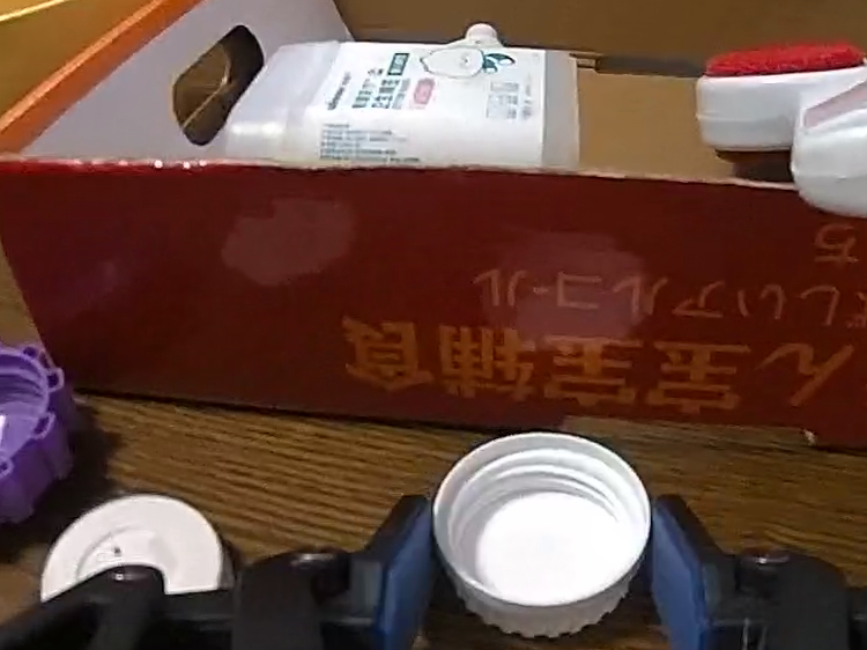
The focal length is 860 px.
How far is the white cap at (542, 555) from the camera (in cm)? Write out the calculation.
Actual span ≈ 3.7 cm
Edges: (542, 433), (542, 636)
Span in pixels = 636 − 433 = 203 px
Depth = focal length × actual span ÷ span in pixels = 860 × 3.7 ÷ 203 = 15.7 cm
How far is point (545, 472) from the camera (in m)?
0.154
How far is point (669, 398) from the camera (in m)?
0.185
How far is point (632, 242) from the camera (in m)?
0.158
